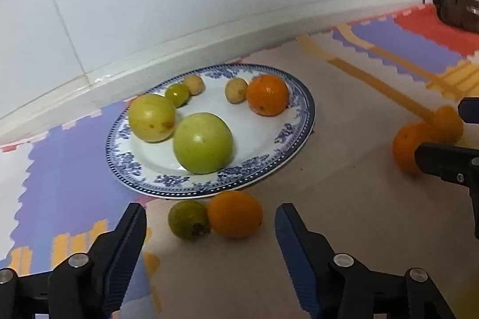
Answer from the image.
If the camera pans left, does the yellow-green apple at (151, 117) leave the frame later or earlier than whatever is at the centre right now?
later
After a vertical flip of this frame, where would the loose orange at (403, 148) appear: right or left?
right
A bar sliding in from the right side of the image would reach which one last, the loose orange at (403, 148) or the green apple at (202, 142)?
the green apple
